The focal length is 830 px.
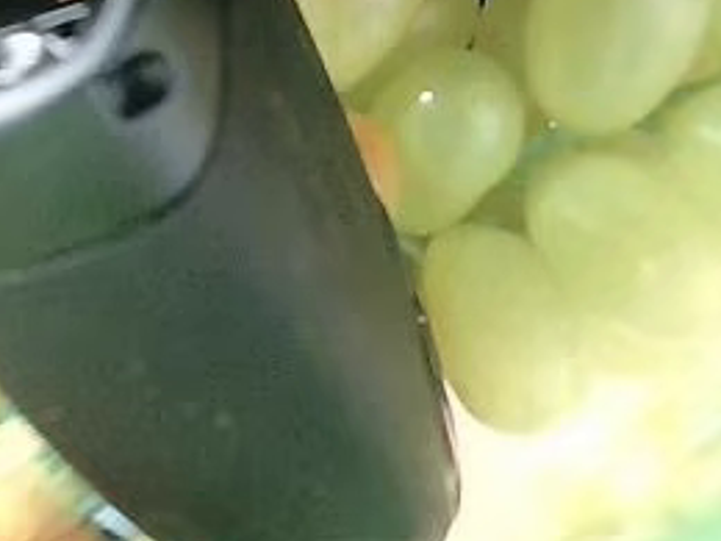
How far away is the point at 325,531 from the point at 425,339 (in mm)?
20

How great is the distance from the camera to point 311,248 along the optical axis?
0.065 meters

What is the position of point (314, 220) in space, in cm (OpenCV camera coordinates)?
(-0.4, -0.4, 6.4)

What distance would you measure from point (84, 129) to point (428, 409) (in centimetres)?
4.6

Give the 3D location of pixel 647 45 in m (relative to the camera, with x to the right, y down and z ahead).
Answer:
(0.031, -0.025, 0.088)

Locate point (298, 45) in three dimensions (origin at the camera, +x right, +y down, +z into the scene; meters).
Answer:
(-0.005, -0.018, 0.064)

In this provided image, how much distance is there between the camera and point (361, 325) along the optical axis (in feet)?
0.237

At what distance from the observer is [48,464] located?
0.541 feet

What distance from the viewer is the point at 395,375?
0.256 feet

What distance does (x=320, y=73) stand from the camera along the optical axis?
0.068 meters

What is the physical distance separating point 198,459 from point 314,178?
1.07 inches

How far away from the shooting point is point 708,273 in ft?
0.308

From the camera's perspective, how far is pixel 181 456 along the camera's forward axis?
0.075 m

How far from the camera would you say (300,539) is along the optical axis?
0.086m

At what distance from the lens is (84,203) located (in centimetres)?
5.4
